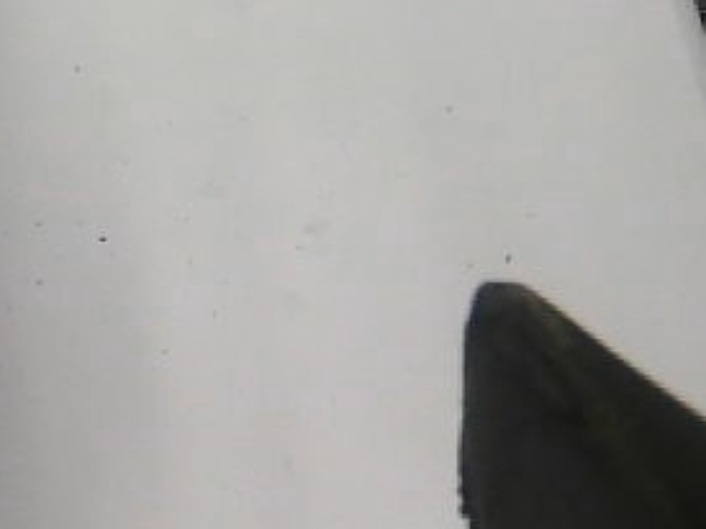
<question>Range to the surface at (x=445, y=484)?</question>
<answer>32.4 cm.</answer>
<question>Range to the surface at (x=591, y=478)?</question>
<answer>9.6 cm.</answer>
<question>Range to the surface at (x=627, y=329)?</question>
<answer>33.1 cm.</answer>
